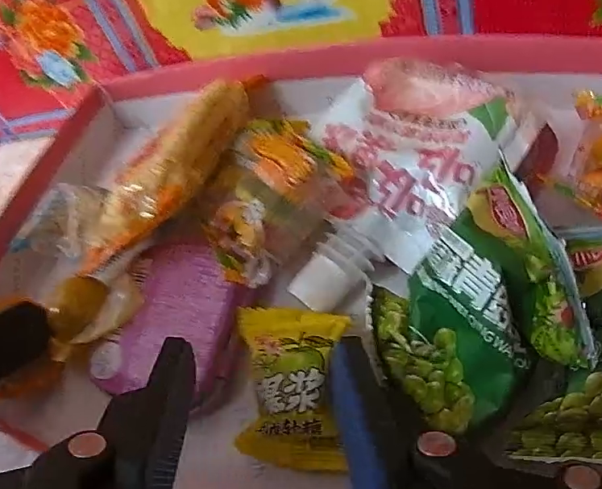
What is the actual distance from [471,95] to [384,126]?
1.23 inches

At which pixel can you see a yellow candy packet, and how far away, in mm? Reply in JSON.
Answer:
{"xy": [293, 392], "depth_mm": 123}

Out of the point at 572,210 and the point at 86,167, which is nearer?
the point at 572,210

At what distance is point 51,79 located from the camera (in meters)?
0.246

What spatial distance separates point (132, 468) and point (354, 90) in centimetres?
14.1

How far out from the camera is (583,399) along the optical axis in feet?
0.305

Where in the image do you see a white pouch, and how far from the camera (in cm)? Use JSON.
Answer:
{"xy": [410, 175], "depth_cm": 14.0}

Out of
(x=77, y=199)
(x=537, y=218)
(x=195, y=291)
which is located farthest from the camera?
(x=77, y=199)

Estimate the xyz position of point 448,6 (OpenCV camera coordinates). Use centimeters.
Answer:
(5.7, -8.8, 16.5)

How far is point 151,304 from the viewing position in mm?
153

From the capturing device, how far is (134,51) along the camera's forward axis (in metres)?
0.220

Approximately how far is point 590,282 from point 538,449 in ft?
0.138

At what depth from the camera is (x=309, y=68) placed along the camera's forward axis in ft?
0.662

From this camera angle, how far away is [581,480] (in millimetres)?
68

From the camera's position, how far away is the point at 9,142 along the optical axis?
30.7cm

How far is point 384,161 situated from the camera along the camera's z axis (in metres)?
0.145

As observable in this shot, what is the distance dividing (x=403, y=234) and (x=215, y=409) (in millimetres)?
77

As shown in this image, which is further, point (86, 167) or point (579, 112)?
point (86, 167)

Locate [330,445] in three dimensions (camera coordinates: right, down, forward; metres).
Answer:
(0.008, 0.052, 0.120)

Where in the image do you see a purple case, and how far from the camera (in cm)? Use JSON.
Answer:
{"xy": [176, 320], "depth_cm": 14.7}
